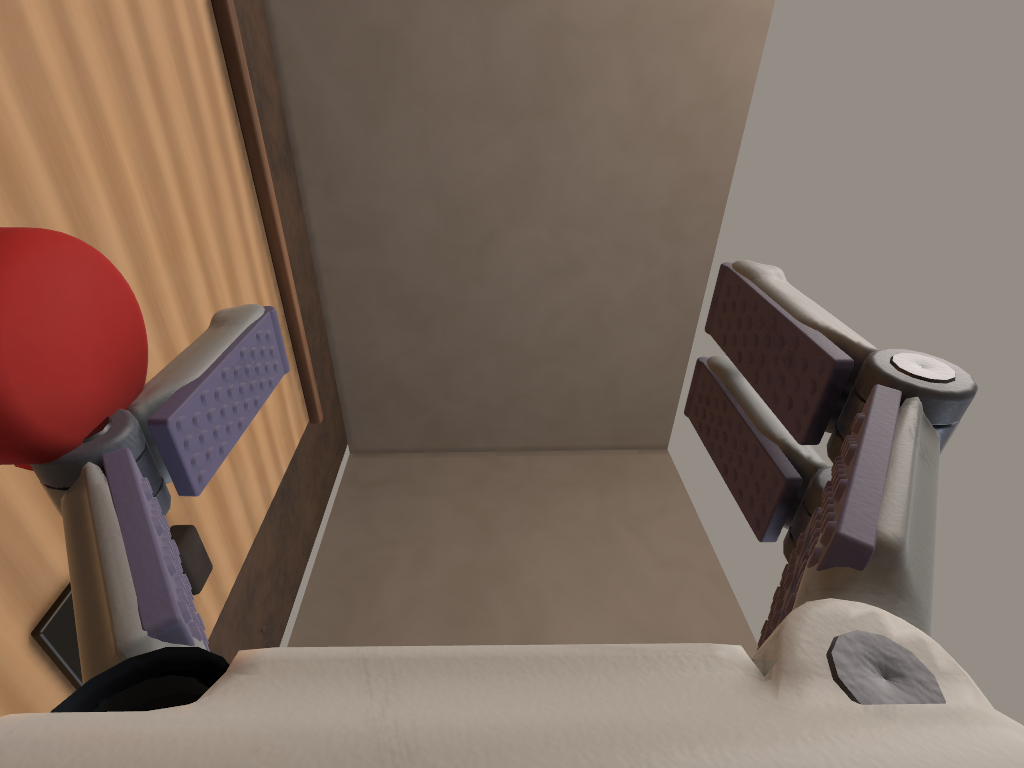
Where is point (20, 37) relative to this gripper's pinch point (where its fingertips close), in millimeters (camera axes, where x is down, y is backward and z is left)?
(-204, -189, 297)

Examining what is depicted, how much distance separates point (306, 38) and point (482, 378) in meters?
2.22

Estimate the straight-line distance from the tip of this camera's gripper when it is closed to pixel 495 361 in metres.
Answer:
3.59

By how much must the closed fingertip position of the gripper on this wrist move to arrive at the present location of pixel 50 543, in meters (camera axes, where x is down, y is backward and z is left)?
(0.112, -0.209, 0.296)

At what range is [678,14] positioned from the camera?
265.3 cm

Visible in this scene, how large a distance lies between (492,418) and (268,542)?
1846 mm

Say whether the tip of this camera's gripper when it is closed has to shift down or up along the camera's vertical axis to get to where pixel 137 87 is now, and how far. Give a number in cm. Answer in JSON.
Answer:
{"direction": "up", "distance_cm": 23.5}

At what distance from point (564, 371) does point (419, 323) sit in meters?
1.09

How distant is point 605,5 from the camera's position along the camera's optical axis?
2618 millimetres

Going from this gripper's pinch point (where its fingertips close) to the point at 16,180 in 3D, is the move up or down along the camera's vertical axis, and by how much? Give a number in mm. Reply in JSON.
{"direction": "up", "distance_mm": 115}

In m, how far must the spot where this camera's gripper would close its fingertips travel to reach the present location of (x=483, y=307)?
3.40

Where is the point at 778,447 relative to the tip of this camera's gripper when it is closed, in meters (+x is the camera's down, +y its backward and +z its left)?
(0.021, 0.023, -0.059)

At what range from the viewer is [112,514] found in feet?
0.23

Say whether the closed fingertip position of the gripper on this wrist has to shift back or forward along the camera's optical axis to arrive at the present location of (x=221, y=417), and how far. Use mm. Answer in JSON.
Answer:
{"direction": "back", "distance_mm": 25}

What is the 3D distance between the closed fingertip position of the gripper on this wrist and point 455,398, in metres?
3.77

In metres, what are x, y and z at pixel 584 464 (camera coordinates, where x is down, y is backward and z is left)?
(0.628, -4.062, -0.565)

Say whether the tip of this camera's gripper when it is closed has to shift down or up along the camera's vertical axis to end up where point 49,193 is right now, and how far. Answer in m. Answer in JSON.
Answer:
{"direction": "up", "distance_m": 0.116}

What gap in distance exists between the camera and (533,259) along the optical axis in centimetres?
331.8

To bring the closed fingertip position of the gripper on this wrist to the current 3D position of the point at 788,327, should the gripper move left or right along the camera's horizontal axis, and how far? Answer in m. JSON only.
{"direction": "right", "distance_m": 0.056}

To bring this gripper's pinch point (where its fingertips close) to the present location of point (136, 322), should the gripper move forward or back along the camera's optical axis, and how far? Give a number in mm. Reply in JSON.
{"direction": "back", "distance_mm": 37}
